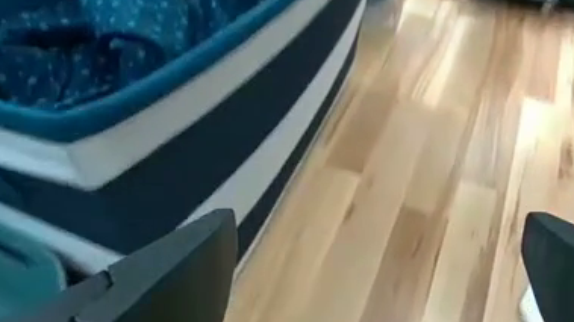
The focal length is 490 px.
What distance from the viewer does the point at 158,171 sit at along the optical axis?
0.215 m

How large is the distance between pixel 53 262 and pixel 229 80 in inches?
6.37

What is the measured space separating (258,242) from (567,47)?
1.619 feet

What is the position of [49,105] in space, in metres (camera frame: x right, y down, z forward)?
(-0.149, -0.036, 0.326)

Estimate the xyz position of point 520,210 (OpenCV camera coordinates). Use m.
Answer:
(0.223, 0.048, 0.449)

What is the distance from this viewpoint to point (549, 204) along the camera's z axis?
0.452 metres

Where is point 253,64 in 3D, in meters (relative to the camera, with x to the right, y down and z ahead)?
(-0.015, -0.045, 0.230)

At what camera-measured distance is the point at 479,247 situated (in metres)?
0.427

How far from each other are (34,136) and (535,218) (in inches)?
6.12

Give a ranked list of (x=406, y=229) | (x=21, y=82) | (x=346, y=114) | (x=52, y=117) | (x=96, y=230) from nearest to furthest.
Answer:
(x=52, y=117), (x=96, y=230), (x=21, y=82), (x=406, y=229), (x=346, y=114)

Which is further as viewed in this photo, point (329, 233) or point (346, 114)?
point (346, 114)

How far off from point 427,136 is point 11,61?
0.384m

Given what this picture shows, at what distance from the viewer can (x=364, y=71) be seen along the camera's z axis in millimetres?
607

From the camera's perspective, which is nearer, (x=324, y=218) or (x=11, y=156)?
(x=11, y=156)

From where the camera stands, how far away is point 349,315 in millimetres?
395

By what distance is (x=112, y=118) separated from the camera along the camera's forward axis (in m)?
0.172

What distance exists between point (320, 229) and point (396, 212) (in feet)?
0.243

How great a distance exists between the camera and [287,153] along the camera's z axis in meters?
0.388

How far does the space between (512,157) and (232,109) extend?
0.368 meters

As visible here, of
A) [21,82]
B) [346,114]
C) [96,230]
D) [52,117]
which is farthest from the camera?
[346,114]

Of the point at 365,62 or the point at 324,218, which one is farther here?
the point at 365,62

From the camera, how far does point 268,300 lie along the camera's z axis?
41.0 cm

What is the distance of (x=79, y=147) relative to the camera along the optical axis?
0.567 ft
